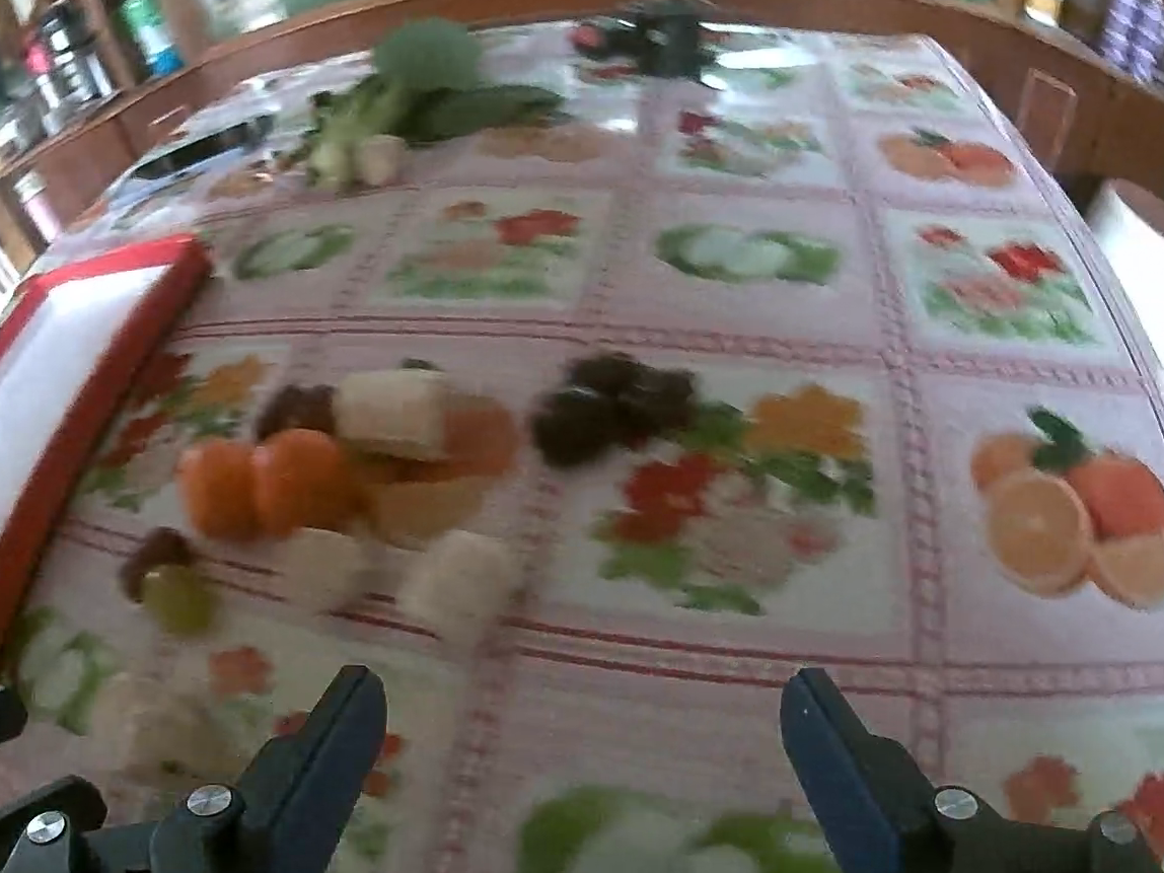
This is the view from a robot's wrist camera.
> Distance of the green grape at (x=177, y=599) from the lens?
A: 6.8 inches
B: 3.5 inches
A
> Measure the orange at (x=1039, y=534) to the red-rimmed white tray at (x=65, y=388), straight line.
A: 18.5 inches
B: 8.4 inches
A
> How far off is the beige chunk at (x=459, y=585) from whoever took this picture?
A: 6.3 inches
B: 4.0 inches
A
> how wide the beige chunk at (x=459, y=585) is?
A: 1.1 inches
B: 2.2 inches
A
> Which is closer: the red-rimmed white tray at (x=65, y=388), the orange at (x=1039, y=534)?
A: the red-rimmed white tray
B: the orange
B
